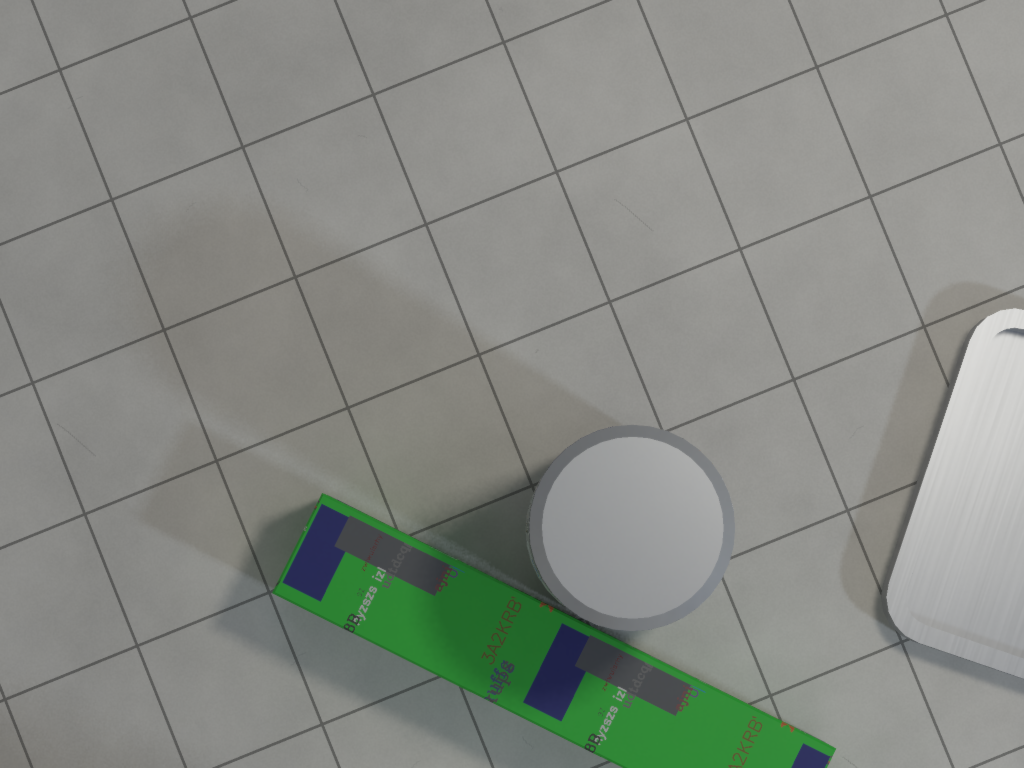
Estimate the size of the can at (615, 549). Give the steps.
Actual size ≈ 6.6 cm
Edges: (572, 611), (691, 444)
Size in pixels = √((691 - 572)² + (611 - 444)²) = 205 px
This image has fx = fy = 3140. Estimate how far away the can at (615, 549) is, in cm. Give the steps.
Depth = focal length × actual size / size in pixels = 3140 × 6.6 / 205 = 101.1 cm
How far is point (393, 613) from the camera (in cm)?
107.6
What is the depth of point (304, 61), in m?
1.131
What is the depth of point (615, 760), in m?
1.074
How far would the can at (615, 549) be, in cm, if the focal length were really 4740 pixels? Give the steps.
Depth = focal length × actual size / size in pixels = 4740 × 6.6 / 205 = 152.6 cm
